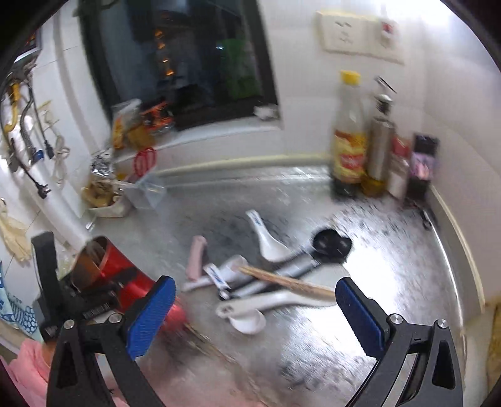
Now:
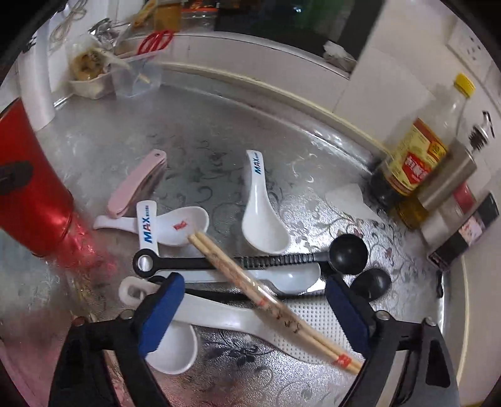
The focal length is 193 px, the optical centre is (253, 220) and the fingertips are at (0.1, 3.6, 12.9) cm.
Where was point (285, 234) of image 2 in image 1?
[285, 249]
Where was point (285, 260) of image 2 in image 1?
[289, 260]
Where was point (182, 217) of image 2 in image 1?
[232, 263]
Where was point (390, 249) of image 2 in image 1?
[362, 221]
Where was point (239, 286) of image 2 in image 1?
[275, 281]
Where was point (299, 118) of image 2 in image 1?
[269, 171]
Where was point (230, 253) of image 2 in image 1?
[263, 269]
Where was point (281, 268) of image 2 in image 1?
[291, 265]
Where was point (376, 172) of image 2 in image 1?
[333, 176]
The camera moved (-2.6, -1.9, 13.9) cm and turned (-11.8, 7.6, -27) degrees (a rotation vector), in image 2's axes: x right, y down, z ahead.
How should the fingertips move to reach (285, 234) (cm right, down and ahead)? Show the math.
Match in image 1: (285, 249)
Lens distortion: small
Corrected for the turn = (285, 249) rotated by (11.8, -7.6, 27) degrees = (253, 216)
Parallax in x = 253 − 285 = -32 px
Pixels from centre = 253 − 253 = 0 px
Depth = (focal length × move right − pixels from centre × move ahead) ÷ parallax = (193 × (-2.6) − 0 × 13.9) ÷ (-32) = (-501.8 − 0) ÷ (-32) = -501.8 ÷ (-32) = 15.7 cm
Right of the camera = (x − centre x) × depth ÷ focal length = (285 − 253) × 15.7 ÷ 193 = 2.6 cm
Down from the camera = (y − centre y) × depth ÷ focal length = (234 − 220) × 15.7 ÷ 193 = 1.1 cm
Offset = (right, down, depth) − fingertips = (2.6, 1.1, 15.7) − (0.1, 3.6, 12.9) = (2.5, -2.5, 2.8) cm
Would the fingertips close on that exact spot? no
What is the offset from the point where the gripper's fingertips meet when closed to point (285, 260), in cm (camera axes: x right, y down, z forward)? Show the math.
Match in image 1: (289, 260)
Lens distortion: small
Corrected for the turn = (289, 260) rotated by (11.8, -7.6, 27) degrees = (251, 226)
Parallax in x = 251 − 285 = -34 px
Pixels from centre = 251 − 253 = -2 px
Depth = (focal length × move right − pixels from centre × move ahead) ÷ parallax = (193 × (-2.6) − (-2) × 13.9) ÷ (-34) = (-501.8 − (-27.8)) ÷ (-34) = -474 ÷ (-34) = 13.9 cm
Right of the camera ≈ 2.4 cm
Down from the camera ≈ 3.0 cm
Offset = (right, down, depth) − fingertips = (2.4, 3.0, 13.9) − (0.1, 3.6, 12.9) = (2.3, -0.6, 1.0) cm
Would the fingertips close on that exact spot? maybe
